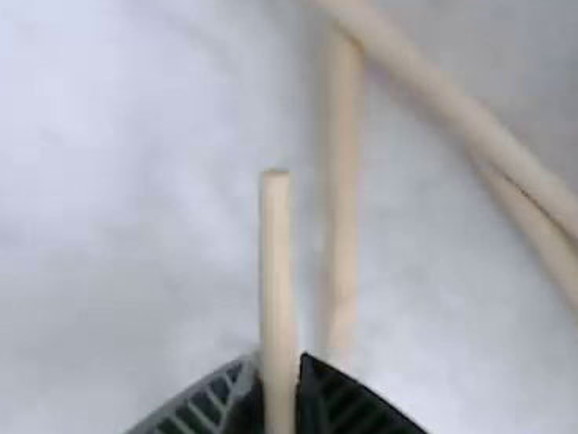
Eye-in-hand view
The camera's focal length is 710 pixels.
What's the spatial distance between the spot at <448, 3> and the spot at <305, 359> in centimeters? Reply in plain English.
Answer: Around 6.7 cm.
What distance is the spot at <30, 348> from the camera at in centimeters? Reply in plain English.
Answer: Maybe 15.3 cm.
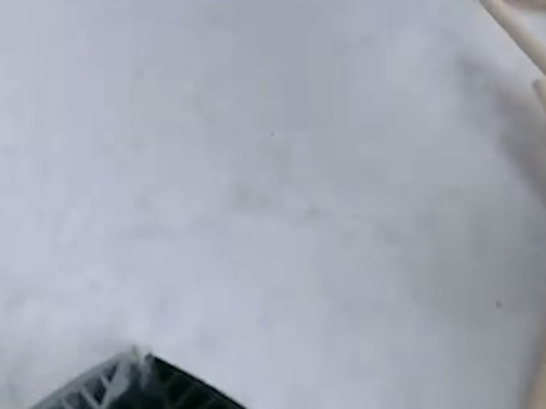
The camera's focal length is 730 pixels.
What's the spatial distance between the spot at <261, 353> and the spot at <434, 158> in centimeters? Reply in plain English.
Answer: Around 7.4 cm.
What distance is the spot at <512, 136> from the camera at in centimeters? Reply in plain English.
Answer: Maybe 21.2 cm.
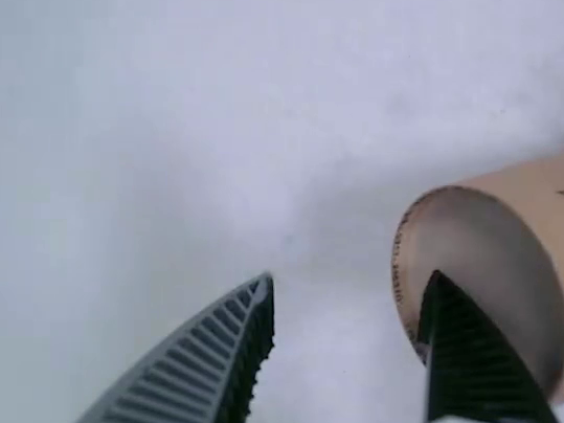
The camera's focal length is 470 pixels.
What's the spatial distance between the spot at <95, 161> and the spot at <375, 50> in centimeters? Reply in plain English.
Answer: Around 16.2 cm.
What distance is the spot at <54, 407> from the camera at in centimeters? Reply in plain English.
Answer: Maybe 30.0 cm.
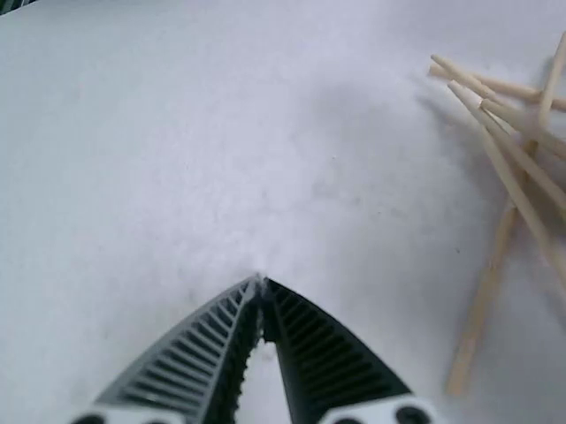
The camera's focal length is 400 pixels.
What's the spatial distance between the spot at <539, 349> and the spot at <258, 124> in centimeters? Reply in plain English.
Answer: Around 18.7 cm.
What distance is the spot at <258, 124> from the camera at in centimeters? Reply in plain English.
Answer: Maybe 25.3 cm.
